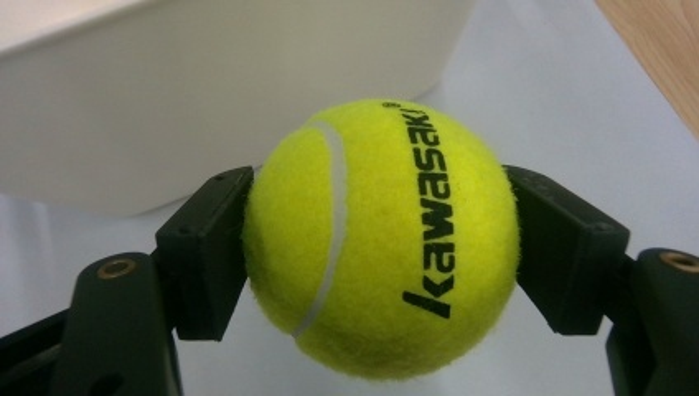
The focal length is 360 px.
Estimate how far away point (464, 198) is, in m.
0.072
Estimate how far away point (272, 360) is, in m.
0.203
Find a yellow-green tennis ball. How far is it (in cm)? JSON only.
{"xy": [381, 231], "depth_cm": 6.9}
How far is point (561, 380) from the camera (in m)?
0.196
